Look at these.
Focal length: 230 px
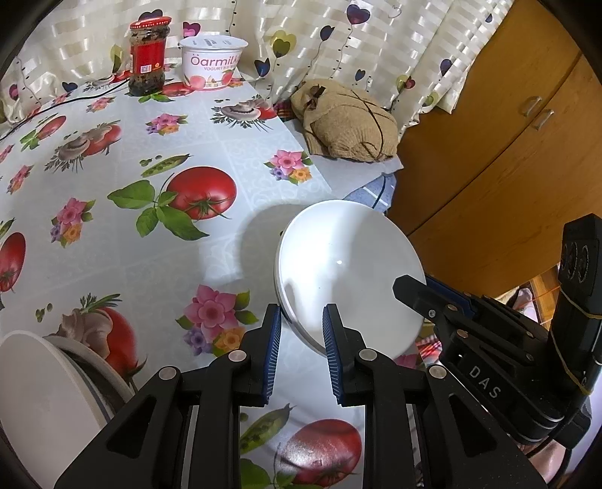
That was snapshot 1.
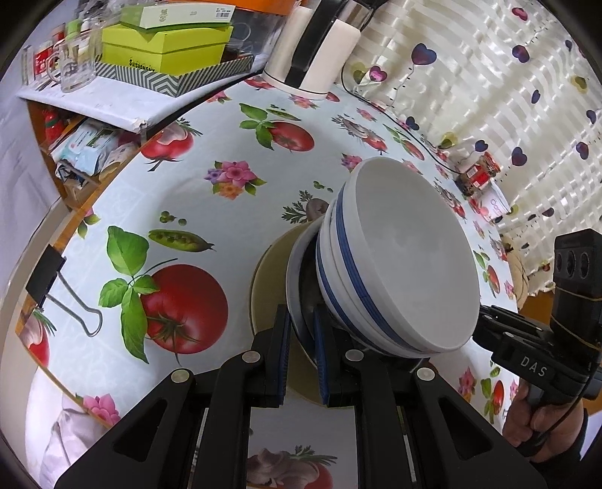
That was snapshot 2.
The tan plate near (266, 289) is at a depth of 14.6 cm.
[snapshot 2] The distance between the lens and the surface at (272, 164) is 24.6 cm.
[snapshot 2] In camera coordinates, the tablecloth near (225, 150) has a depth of 23.2 cm.
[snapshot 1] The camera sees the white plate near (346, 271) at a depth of 18.7 cm.
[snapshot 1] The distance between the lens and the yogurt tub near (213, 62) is 24.3 cm.
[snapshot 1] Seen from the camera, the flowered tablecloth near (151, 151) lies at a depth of 20.1 cm.
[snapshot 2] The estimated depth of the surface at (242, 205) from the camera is 20.7 cm.
